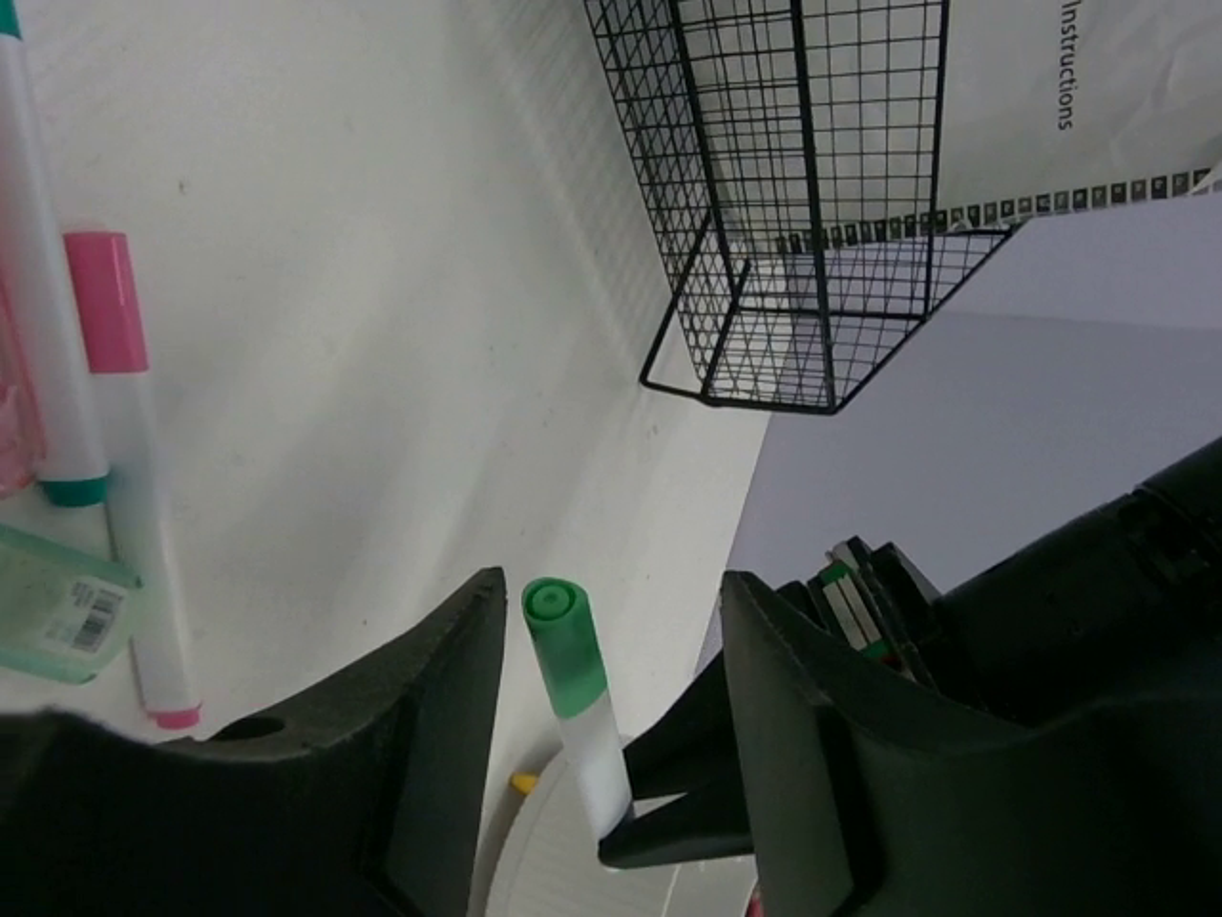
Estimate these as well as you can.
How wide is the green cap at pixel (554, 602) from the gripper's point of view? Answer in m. 0.011 m.
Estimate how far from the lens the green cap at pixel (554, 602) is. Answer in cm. 13.5 cm.
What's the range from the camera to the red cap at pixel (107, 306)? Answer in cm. 16.5 cm.
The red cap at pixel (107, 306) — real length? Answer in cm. 3.1 cm.
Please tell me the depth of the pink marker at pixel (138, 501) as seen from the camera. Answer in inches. 7.0 in.
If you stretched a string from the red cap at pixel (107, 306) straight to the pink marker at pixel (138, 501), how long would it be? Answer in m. 0.045 m.
